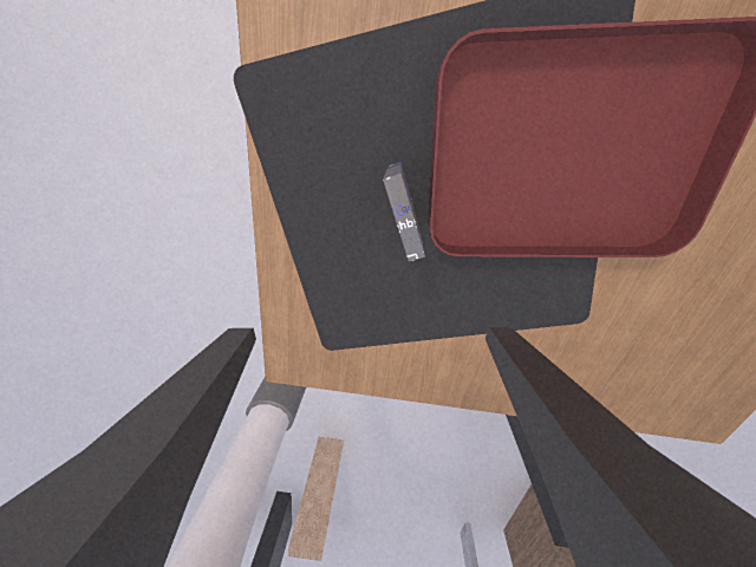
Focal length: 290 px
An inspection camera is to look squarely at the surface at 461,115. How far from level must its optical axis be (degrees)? 90 deg.
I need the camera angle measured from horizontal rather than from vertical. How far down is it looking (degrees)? 63 deg.
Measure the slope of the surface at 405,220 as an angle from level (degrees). 1 deg.
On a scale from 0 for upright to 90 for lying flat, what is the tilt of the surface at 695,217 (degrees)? 0 deg.
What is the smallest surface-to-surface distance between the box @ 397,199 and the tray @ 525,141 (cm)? 1.3 centimetres.
